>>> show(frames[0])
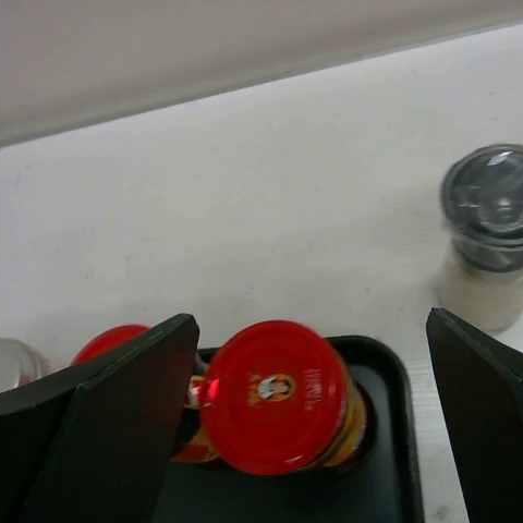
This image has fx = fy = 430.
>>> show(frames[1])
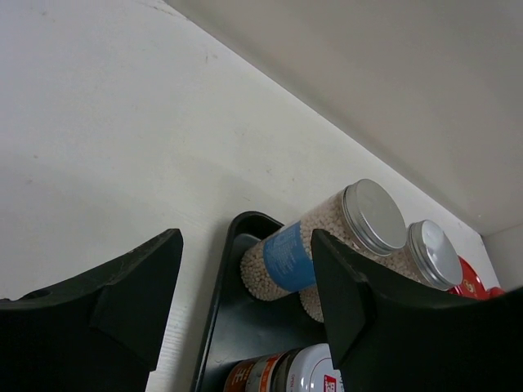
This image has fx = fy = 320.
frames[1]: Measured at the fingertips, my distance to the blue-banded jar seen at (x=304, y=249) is 11.3 centimetres.
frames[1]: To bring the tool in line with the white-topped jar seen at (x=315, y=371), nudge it right.
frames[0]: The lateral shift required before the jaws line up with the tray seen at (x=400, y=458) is 5.4 centimetres to the right.
